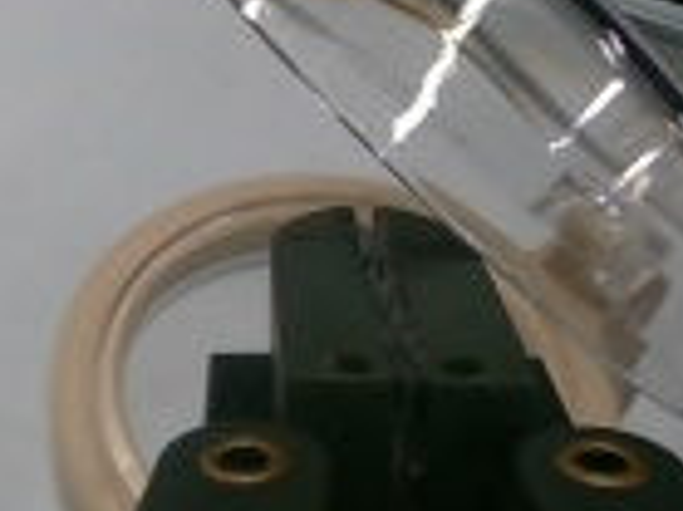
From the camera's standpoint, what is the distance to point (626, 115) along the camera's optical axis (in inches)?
4.28

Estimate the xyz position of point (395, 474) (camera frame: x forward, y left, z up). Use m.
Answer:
(0.087, -0.004, -0.018)

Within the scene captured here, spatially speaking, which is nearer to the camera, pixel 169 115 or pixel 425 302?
pixel 425 302

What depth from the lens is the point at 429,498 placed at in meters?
0.09

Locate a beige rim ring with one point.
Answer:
(100, 380)

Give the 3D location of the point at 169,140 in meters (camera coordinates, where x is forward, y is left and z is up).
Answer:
(0.311, 0.050, 0.033)

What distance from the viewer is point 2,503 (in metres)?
0.23

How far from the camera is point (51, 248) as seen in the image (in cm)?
27.8

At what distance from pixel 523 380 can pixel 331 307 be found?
2.0 centimetres

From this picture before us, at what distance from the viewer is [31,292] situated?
10.52 inches

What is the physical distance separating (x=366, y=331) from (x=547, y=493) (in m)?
0.03

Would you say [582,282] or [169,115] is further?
[169,115]

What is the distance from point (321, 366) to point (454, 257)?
1.22 inches

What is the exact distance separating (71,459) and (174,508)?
6.1cm

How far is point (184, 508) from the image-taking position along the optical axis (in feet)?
0.23

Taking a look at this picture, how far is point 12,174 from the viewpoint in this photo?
0.29m

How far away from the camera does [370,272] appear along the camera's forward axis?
4.21 inches

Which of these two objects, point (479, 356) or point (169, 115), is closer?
point (479, 356)
